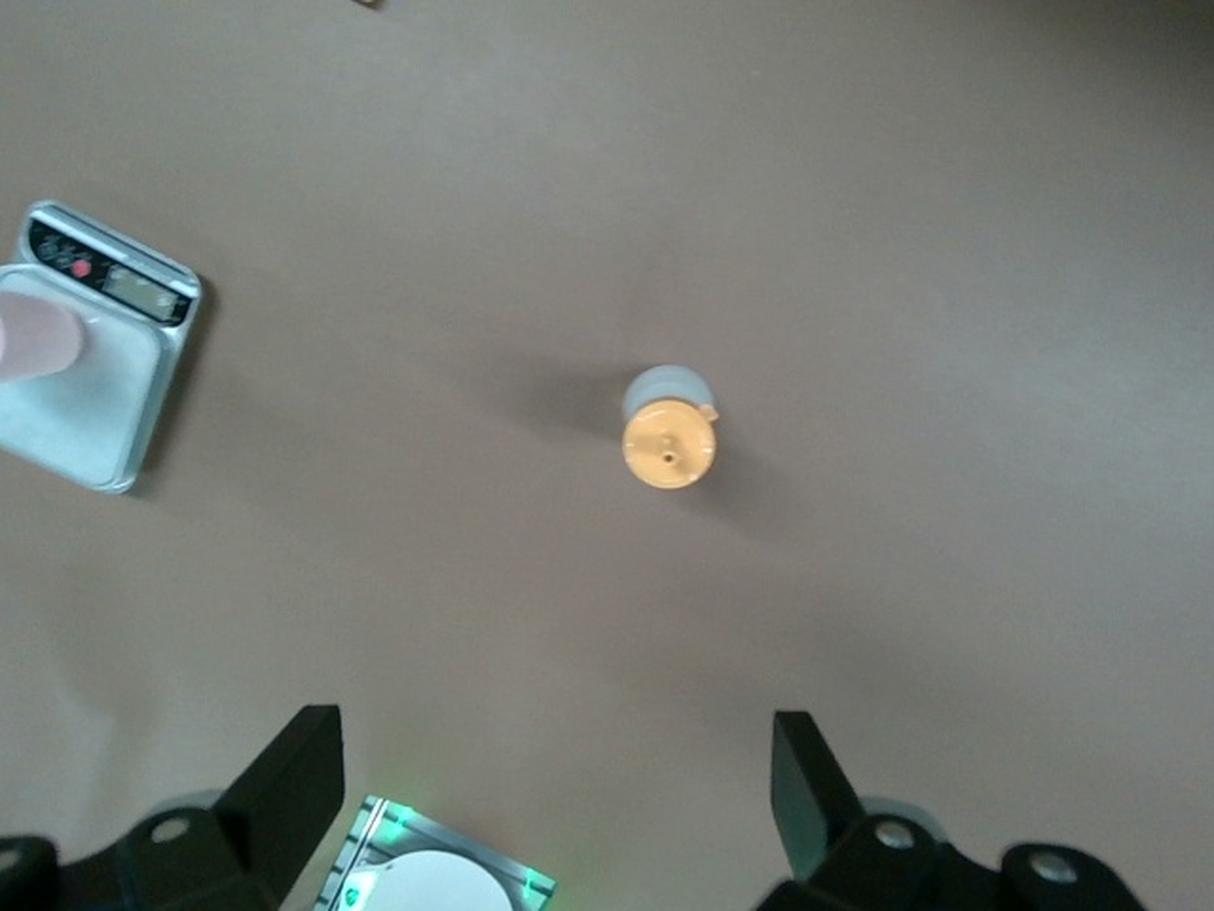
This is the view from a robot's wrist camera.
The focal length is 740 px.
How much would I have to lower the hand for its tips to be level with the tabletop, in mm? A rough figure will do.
~436 millimeters
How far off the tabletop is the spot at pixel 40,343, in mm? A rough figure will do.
~82 millimeters
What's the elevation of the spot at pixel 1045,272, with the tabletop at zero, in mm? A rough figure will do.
~0 millimeters
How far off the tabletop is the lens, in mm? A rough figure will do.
~583 millimeters
